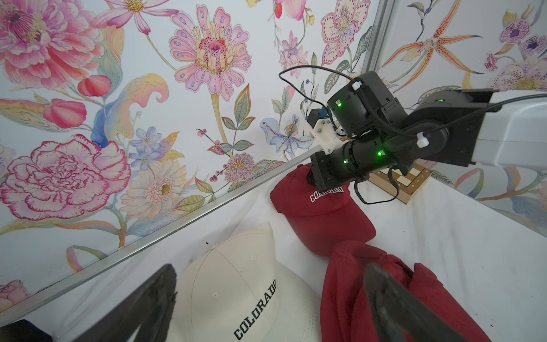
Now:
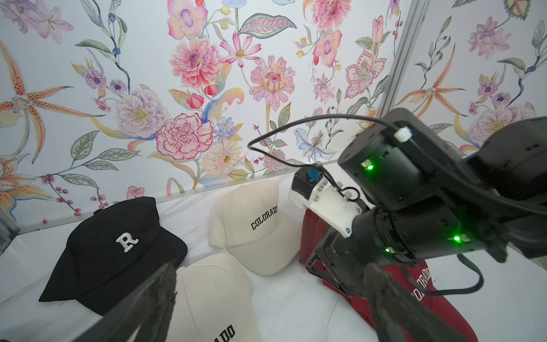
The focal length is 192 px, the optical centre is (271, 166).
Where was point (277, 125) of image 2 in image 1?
[234, 121]
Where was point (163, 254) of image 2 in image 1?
out of view
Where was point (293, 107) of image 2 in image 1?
[253, 90]
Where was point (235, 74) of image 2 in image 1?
[138, 49]
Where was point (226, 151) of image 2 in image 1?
[160, 179]
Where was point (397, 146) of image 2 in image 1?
moved
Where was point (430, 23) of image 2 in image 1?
out of view
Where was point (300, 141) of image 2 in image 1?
[271, 135]
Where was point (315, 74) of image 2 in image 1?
[279, 34]
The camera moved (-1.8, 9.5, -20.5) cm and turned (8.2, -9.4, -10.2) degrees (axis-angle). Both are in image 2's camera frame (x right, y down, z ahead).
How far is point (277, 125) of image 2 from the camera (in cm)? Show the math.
Same point in image 1: (234, 121)
Lens distortion: small
Corrected for the turn = (234, 121) rotated by (-8.2, 9.4, 10.2) degrees = (272, 147)
Disparity in y = 147 - 125 = 22 px
Pixels from centre = 147 - 166 = -19 px
Depth = (focal length · move down - pixels from centre · move ahead) / disparity = (192 · 9.5 - (-19) · (-20.5)) / 22 = (1824 - 389.5) / 22 = 1434.5 / 22 = 65.2 cm
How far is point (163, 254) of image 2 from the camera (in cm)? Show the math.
Same point in image 1: out of view, so can't triangulate
Depth by eye ≈ 39.9 cm
